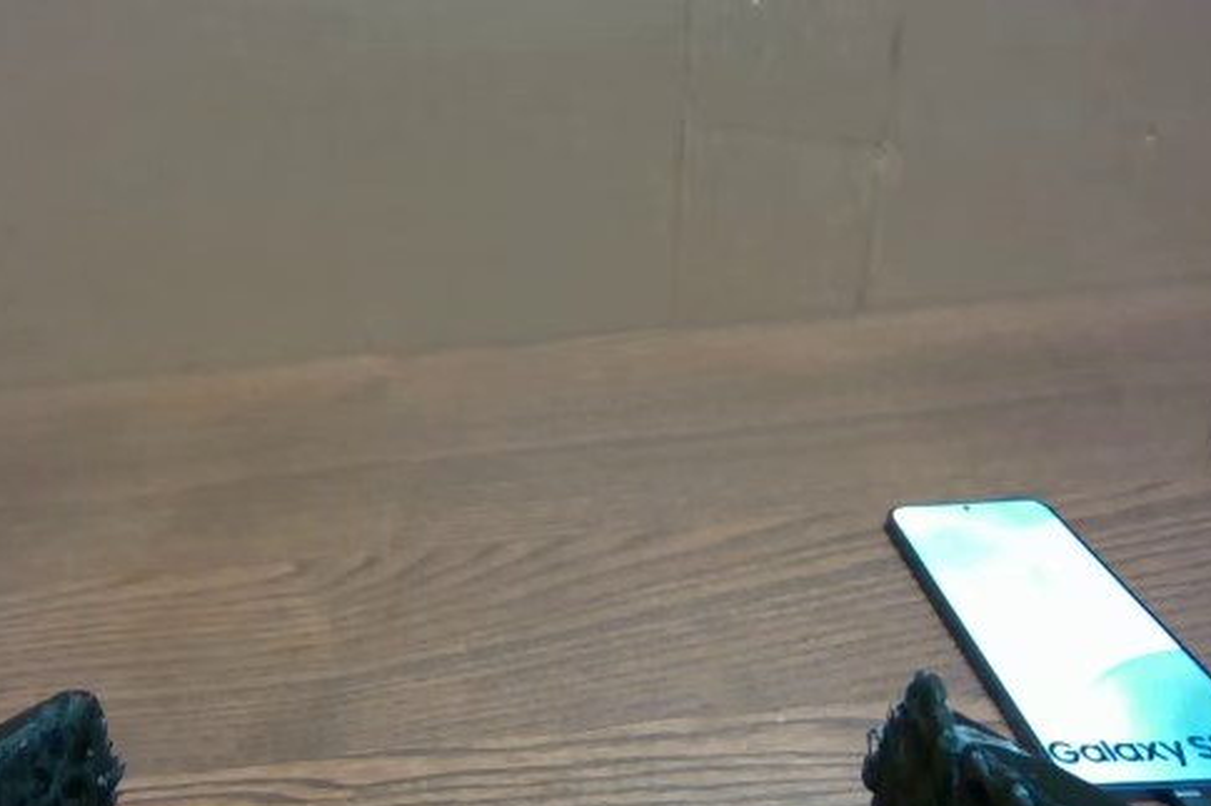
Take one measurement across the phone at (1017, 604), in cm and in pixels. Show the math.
Actual size ~ 15.5 cm
Edge pixels: (922, 505), (1194, 787)
Size in pixels = sqrt((1194 - 922)**2 + (787 - 505)**2) = 392 px
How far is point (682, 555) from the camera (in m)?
0.385
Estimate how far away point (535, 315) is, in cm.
62.1
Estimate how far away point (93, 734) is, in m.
0.092
